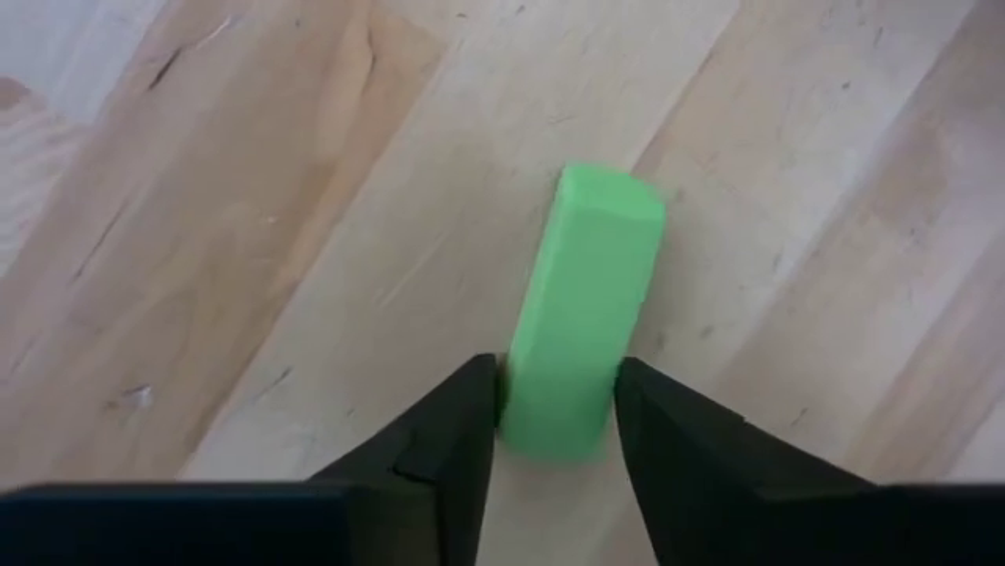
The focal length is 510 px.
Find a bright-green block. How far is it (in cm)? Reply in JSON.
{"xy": [591, 275], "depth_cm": 9.4}
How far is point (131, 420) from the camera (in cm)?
10.0
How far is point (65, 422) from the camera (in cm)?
9.9
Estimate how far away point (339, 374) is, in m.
0.105
